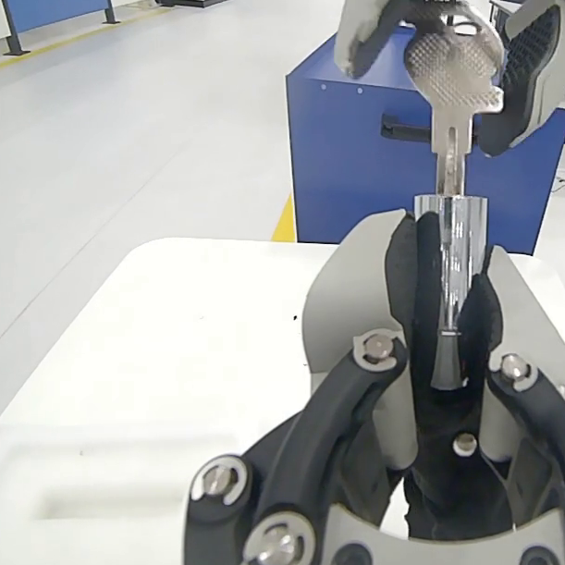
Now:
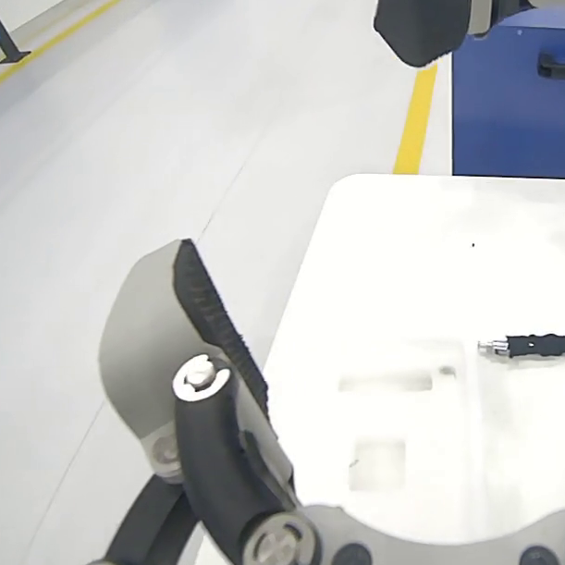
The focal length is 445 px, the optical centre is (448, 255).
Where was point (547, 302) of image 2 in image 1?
hidden
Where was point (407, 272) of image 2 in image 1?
[200, 350]
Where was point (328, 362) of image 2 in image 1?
[35, 473]
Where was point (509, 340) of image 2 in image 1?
hidden
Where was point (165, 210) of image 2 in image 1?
out of view
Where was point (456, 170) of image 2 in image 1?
[299, 239]
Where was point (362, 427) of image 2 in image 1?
out of view
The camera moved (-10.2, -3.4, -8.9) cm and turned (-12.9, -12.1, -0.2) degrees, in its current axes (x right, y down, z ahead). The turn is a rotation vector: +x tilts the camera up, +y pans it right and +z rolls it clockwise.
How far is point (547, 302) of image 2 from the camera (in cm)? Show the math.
In image 1: hidden, so can't triangulate
Depth ~ 56.7 cm
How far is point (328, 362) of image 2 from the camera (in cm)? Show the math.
In image 1: (35, 473)
Lens distortion: too large to triangulate
Depth ~ 47.9 cm
